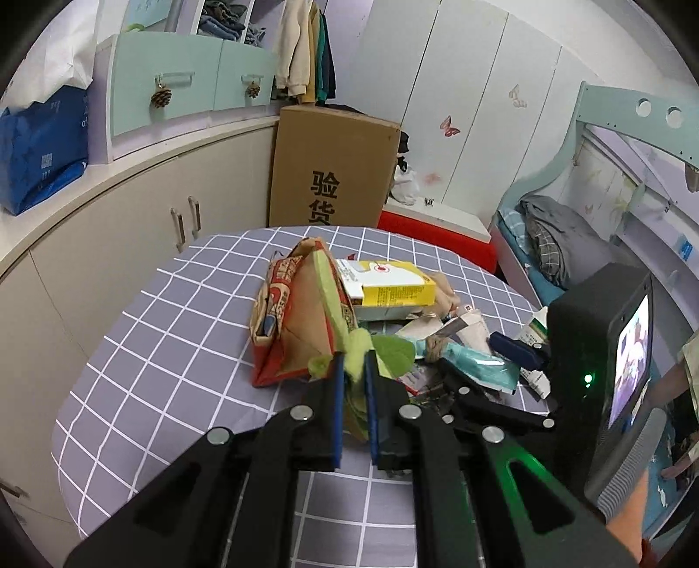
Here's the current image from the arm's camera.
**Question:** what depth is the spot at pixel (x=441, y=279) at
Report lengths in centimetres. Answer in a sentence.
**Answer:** The spot at pixel (x=441, y=279) is at a depth of 28.0 centimetres.

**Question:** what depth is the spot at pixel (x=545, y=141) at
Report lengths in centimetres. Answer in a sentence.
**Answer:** The spot at pixel (x=545, y=141) is at a depth of 117.6 centimetres.

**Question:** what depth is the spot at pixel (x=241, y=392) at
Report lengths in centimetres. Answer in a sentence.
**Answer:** The spot at pixel (x=241, y=392) is at a depth of 17.9 centimetres.

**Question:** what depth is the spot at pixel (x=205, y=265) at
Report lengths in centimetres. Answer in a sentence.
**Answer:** The spot at pixel (x=205, y=265) is at a depth of 27.2 centimetres.

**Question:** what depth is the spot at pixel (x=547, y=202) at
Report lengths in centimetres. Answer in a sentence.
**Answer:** The spot at pixel (x=547, y=202) is at a depth of 127.8 centimetres.

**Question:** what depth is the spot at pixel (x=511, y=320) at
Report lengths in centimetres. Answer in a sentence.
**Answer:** The spot at pixel (x=511, y=320) is at a depth of 31.1 centimetres.

